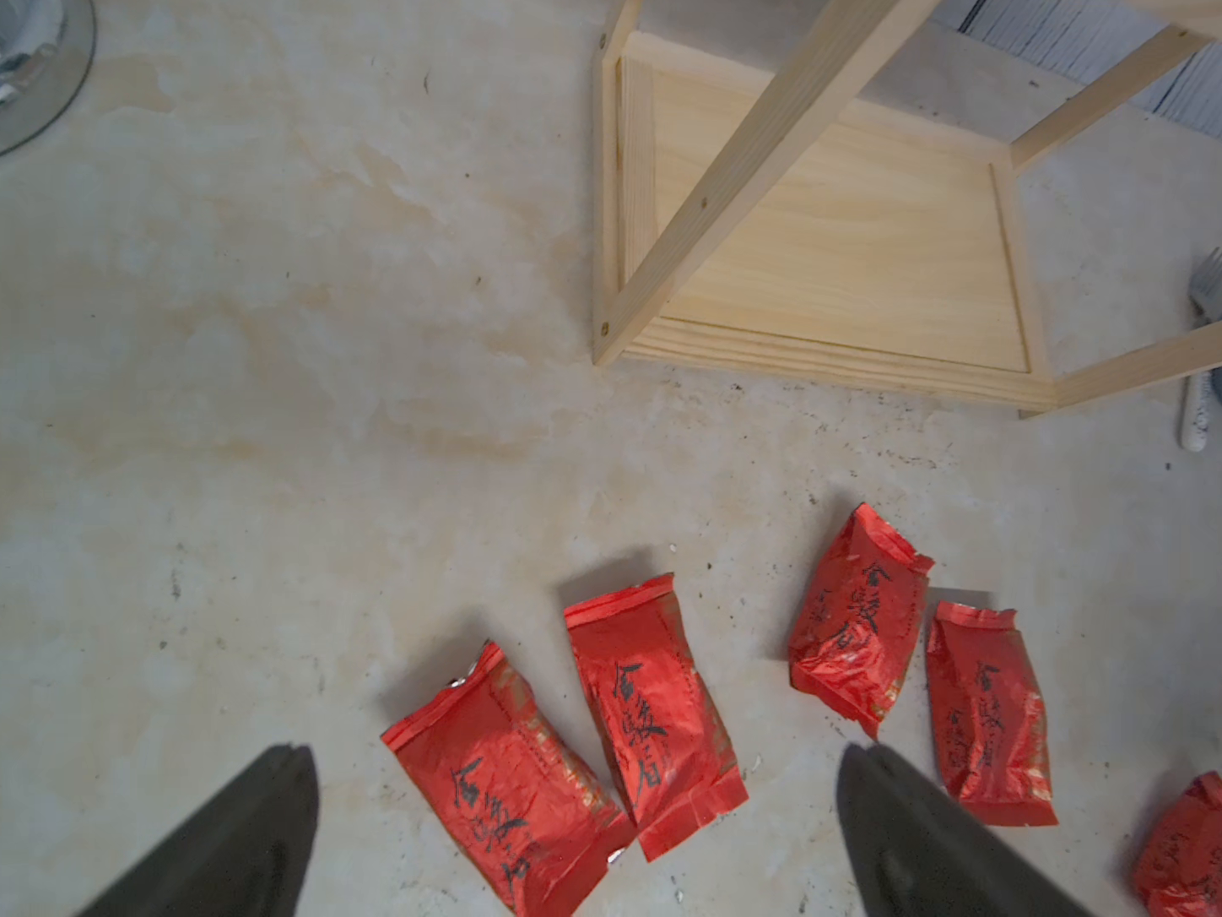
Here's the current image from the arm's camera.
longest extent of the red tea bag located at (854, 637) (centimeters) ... 9
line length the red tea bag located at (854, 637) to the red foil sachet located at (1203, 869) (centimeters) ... 24
